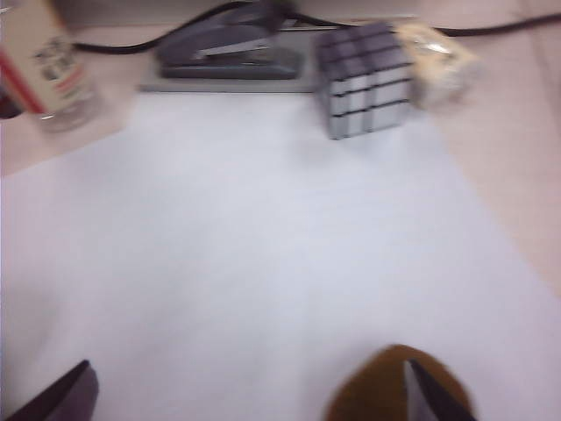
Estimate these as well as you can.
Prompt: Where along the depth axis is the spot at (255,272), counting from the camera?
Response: Along the camera's viewing axis, the spot at (255,272) is 26.1 cm out.

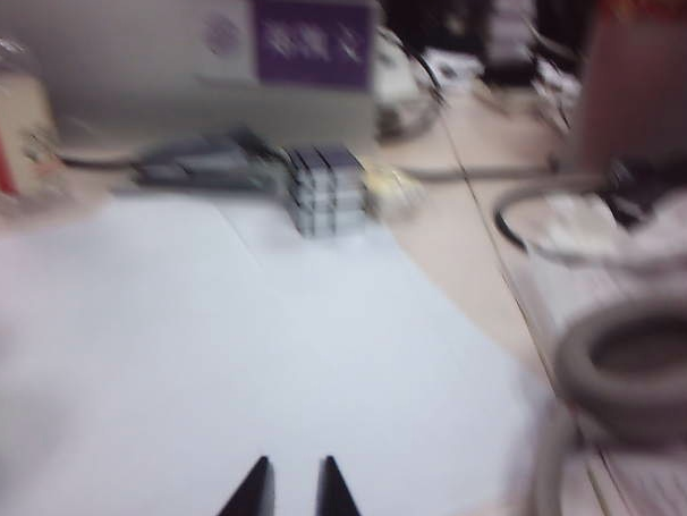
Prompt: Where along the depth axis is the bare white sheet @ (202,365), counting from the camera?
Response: Along the camera's viewing axis, the bare white sheet @ (202,365) is 31.2 cm out.

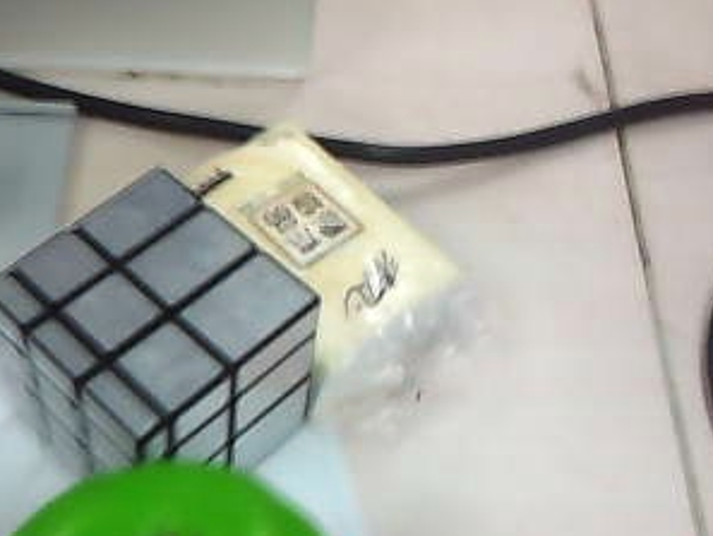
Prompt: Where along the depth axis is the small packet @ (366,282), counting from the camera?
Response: Along the camera's viewing axis, the small packet @ (366,282) is 29.2 cm out.

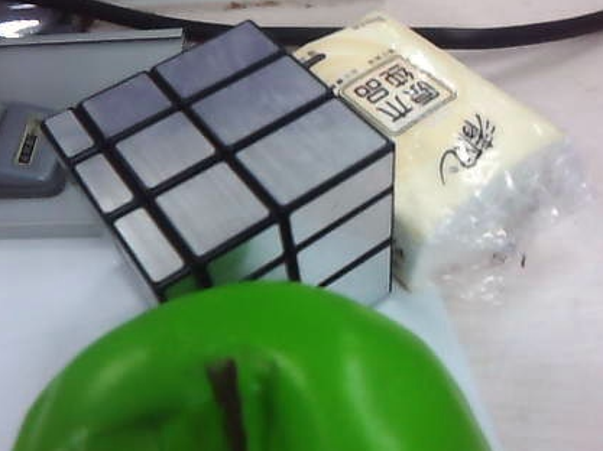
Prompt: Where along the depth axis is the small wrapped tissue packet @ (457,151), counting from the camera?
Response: Along the camera's viewing axis, the small wrapped tissue packet @ (457,151) is 16.9 cm out.

